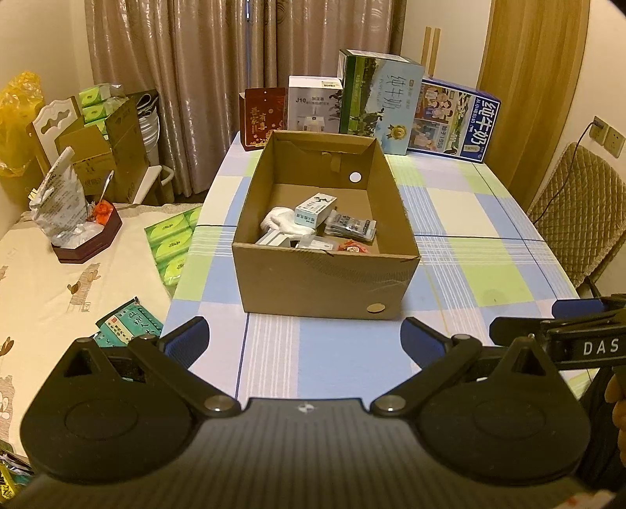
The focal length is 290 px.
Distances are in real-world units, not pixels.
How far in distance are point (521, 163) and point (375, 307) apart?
1.02 m

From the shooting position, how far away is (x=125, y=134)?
1004mm

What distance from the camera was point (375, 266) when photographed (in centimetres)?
31.6

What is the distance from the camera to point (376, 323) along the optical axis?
391 millimetres

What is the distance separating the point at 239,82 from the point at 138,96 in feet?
1.83

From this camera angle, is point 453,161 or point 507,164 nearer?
point 453,161

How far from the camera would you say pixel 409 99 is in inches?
25.37

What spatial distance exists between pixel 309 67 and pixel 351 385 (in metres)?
1.53

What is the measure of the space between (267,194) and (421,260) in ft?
1.01

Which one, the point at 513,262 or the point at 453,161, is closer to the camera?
the point at 513,262

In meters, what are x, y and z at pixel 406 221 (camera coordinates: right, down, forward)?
(0.128, -0.034, 0.356)

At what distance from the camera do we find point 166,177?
5.024ft

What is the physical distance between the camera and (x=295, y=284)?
342 millimetres

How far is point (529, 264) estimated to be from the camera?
0.48 m

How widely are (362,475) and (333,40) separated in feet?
5.36

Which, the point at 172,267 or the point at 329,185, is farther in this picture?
the point at 172,267

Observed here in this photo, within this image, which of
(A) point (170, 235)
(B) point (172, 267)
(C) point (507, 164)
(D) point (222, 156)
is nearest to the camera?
(B) point (172, 267)

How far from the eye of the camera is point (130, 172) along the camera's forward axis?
1.06m

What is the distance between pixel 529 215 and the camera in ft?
3.14

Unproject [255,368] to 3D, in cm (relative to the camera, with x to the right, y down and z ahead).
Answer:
(-6.2, 14.7, 33.5)

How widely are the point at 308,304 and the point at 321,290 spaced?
0.04 metres

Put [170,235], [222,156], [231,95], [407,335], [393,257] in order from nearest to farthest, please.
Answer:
[407,335]
[393,257]
[170,235]
[231,95]
[222,156]

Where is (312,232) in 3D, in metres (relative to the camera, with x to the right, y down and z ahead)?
(0.009, -0.024, 0.450)
